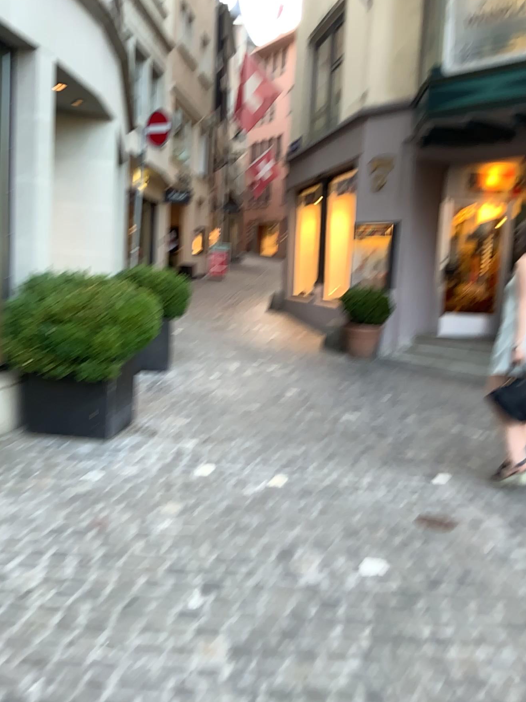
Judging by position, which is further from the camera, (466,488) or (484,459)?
(484,459)

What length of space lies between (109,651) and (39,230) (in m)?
3.32

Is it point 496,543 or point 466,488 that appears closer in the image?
point 496,543

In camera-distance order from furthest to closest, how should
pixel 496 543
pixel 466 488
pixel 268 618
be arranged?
1. pixel 466 488
2. pixel 496 543
3. pixel 268 618

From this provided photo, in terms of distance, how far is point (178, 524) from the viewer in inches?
126

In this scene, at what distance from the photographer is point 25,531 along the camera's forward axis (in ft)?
9.85

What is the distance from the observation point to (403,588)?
2789 mm

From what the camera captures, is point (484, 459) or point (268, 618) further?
point (484, 459)

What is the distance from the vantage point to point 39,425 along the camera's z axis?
438 cm

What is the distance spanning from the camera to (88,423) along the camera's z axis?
14.2 ft

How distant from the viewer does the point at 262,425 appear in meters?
4.91

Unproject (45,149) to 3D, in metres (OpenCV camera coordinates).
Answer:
(-1.60, -1.49, 4.68)

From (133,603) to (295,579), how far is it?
713mm

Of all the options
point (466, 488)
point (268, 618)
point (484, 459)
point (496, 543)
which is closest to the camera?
point (268, 618)

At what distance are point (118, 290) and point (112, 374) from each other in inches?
24.5

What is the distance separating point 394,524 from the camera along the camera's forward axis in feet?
11.1

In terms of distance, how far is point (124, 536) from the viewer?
3.01 m

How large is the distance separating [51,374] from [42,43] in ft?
7.82

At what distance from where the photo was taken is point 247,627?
7.88 feet

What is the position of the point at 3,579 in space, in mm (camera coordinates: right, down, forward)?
(-1046, 920, 2589)

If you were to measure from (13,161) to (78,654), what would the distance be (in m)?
3.38

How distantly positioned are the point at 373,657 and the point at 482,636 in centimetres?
46

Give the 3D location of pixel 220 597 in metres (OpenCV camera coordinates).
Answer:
(-0.17, 0.99, 2.58)
